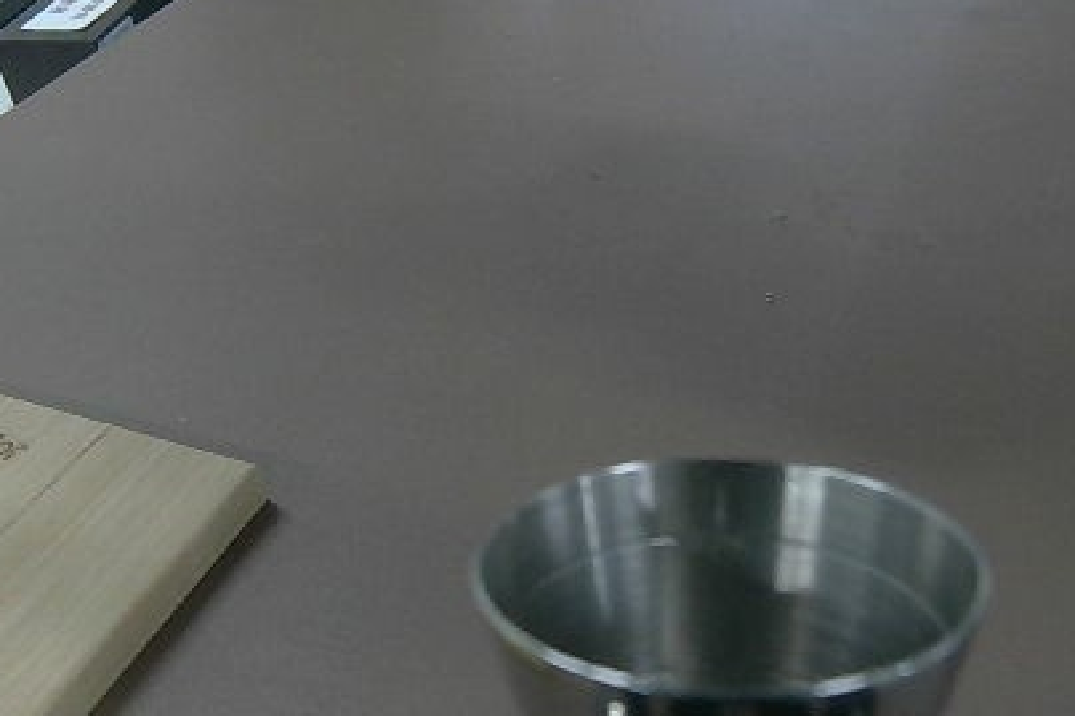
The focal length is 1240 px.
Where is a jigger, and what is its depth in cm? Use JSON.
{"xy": [733, 637], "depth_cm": 15.3}
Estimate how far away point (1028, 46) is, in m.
0.672
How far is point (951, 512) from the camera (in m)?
0.408
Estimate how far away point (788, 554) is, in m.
0.153
